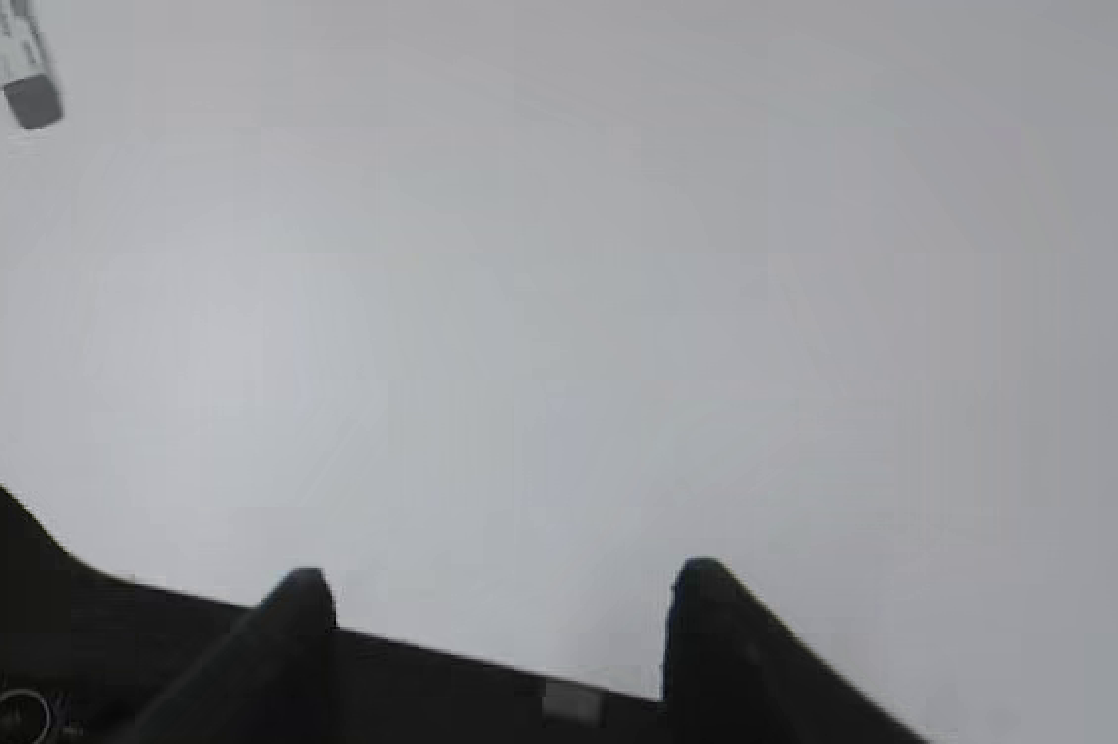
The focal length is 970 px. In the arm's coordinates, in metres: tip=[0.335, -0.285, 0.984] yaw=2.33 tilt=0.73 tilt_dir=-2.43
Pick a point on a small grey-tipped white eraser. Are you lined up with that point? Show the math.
Small grey-tipped white eraser: at (20, 60)
Going straight down, the gripper lands at: (470, 705)
Offset right in the picture ≈ -0.150 m
Offset up in the picture ≈ 0.206 m
Picture right, in the arm's axes = (cos(yaw), sin(yaw)) = (cos(2.33), sin(2.33)) = (-0.688, 0.725)
Picture up, in the arm's axes = (-sin(yaw), cos(yaw)) = (-0.725, -0.688)
Move = offset right * picture right + offset up * picture up = -0.150 * (-0.688, 0.725) + 0.206 * (-0.725, -0.688) = (-0.046, -0.250) m
Target = tip + move = (0.335, -0.285) + (-0.046, -0.250) = (0.289, -0.535) m
Distance to move = sqrt((-0.046)^2 + (-0.250)^2) = 0.254 m
Lined up (within 0.02 m)? 0.254 >= 0.02, so no
